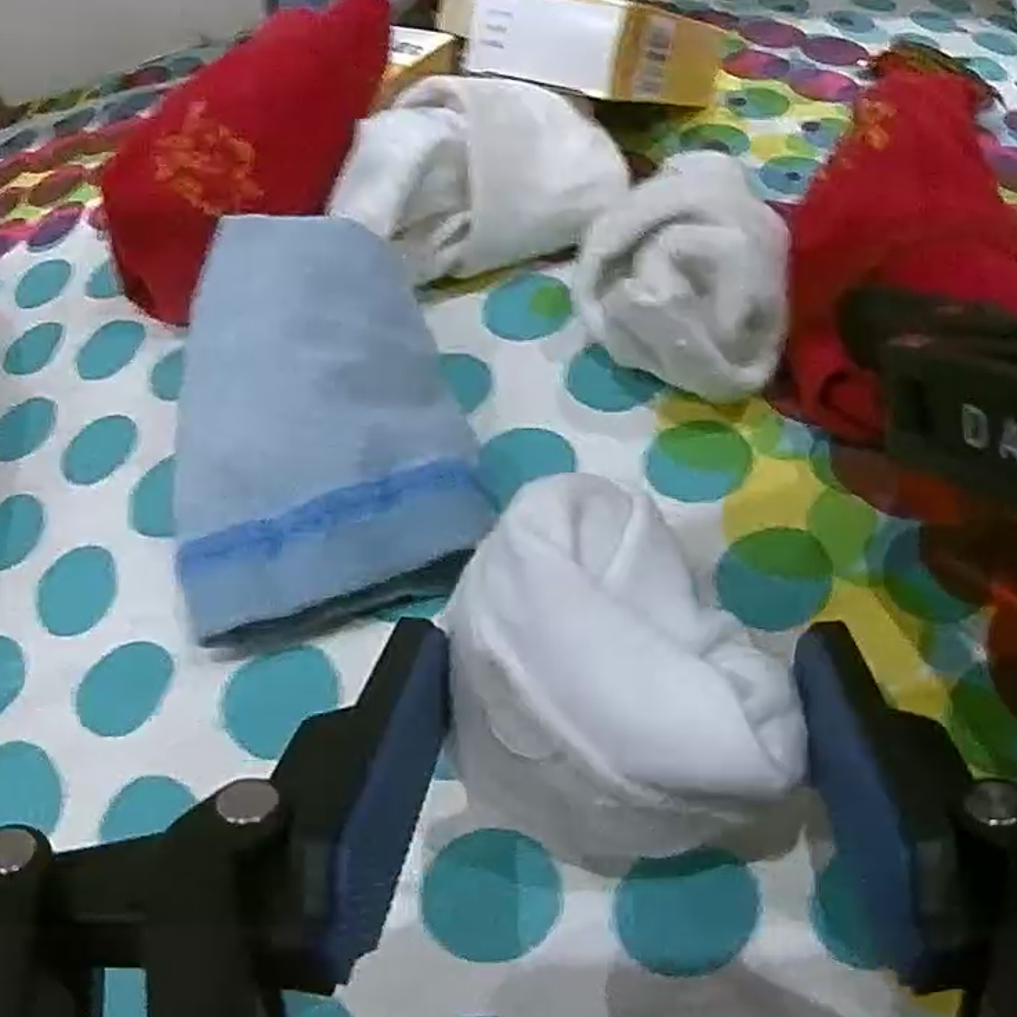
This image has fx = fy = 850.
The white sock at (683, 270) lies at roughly 0.179 meters from the camera.
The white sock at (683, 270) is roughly 0.051 meters across.
